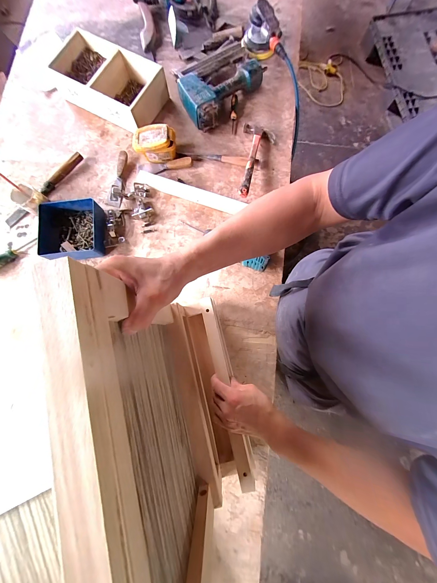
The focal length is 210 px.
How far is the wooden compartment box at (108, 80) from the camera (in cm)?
65.7
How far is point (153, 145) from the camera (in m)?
0.588
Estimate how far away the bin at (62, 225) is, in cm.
59.2
